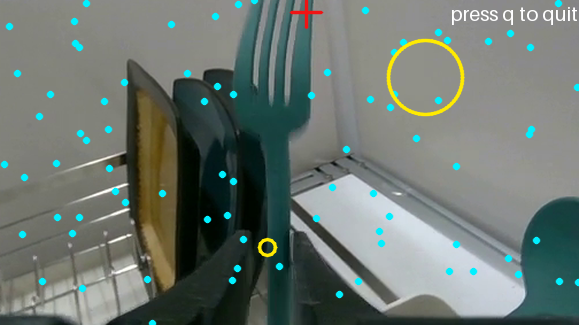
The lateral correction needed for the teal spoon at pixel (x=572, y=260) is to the right.
